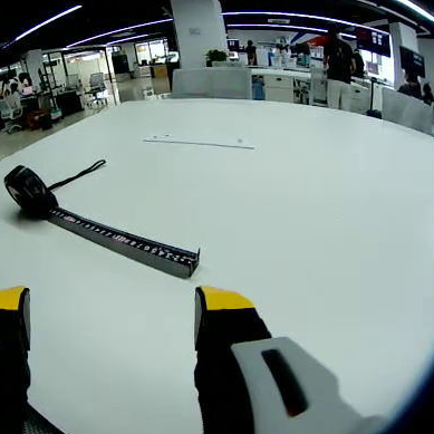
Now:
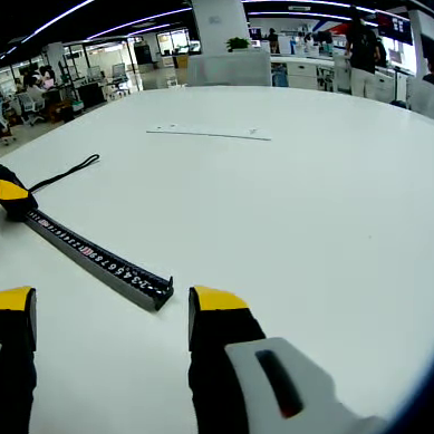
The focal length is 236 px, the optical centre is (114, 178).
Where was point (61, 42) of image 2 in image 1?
[41, 50]
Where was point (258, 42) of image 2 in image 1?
[235, 54]
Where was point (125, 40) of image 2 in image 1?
[103, 49]
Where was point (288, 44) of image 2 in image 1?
[266, 56]
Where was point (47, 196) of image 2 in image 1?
[63, 196]
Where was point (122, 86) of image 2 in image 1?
[99, 95]
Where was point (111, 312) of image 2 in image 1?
[152, 284]
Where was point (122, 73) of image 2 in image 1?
[100, 82]
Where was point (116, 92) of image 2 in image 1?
[93, 100]
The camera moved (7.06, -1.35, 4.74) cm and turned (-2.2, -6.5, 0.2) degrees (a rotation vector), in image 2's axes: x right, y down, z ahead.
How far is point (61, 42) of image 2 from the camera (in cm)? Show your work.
Same point in image 1: (41, 50)
Lens distortion: too large to triangulate
Depth ≈ 528.1 cm
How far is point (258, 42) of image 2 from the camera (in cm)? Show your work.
Same point in image 1: (235, 54)
Lens distortion: too large to triangulate
Depth ≈ 402.5 cm
